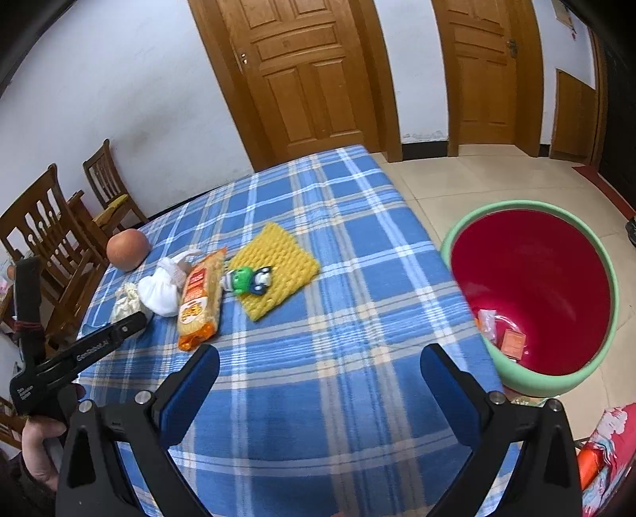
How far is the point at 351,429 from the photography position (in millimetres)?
126

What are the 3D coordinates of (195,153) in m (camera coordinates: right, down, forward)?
(-0.815, -0.811, 1.310)

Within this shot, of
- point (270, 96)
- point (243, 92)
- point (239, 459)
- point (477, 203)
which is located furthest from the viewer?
point (270, 96)

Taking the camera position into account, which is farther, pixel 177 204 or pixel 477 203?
pixel 177 204

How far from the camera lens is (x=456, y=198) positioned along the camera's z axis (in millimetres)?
1091

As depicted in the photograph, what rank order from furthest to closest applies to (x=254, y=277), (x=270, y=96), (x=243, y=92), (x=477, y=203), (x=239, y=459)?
(x=270, y=96) → (x=243, y=92) → (x=477, y=203) → (x=254, y=277) → (x=239, y=459)

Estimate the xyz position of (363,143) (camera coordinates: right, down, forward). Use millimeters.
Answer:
(316, -952, 1550)

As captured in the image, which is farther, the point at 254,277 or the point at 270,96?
the point at 270,96

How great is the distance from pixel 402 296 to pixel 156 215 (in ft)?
6.775

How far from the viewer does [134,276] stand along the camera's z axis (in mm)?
303

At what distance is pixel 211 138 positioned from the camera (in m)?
1.257

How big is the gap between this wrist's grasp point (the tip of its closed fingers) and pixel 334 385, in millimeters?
40

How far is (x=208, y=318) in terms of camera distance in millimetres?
188

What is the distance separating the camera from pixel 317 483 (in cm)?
10.6

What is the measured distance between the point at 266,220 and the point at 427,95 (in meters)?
1.487

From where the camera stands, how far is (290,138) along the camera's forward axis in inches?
60.03

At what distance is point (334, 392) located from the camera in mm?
144

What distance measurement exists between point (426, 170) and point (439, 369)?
154.2 cm

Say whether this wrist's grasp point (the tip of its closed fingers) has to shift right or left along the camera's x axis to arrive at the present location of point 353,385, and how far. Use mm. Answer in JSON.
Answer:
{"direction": "right", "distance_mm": 21}

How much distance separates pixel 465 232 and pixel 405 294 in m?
0.153

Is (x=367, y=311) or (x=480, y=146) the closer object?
(x=367, y=311)

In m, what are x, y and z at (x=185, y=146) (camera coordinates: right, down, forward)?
(-0.876, -0.848, 1.260)

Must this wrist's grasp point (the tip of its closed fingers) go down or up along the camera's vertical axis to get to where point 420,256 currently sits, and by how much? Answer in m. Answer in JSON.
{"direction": "up", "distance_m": 0.053}

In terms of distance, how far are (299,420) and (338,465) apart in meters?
0.040

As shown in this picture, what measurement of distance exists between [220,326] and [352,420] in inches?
5.34

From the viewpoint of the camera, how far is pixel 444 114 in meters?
1.157

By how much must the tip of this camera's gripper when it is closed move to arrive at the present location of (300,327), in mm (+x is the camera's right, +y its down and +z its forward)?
(-15, 3, 53)
